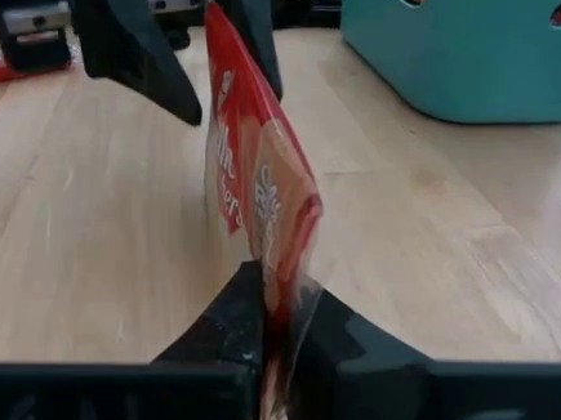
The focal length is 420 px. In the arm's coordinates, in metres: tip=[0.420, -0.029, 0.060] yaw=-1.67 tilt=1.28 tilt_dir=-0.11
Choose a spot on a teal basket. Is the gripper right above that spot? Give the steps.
Teal basket: pixel (471, 54)
Spot straight below the gripper: (244, 408)
Error right in the image: about 0.162 m
Error up in the image: about 0.215 m
Image right, in the arm's axes = (cos(yaw), sin(yaw)) = (cos(-1.67), sin(-1.67)) = (-0.099, -0.995)
Image up, in the arm's axes = (-sin(yaw), cos(yaw)) = (0.995, -0.099)
Move = error right * image right + error up * image up = 0.162 * (-0.099, -0.995) + 0.215 * (0.995, -0.099) = (0.198, -0.182) m
New position = tip + move = (0.420, -0.029) + (0.198, -0.182) = (0.618, -0.211) m
Length of the move = sqrt(0.198^2 + (-0.182)^2) = 0.269 m
Lined up (within 0.02 m)? 0.269 >= 0.02, so no
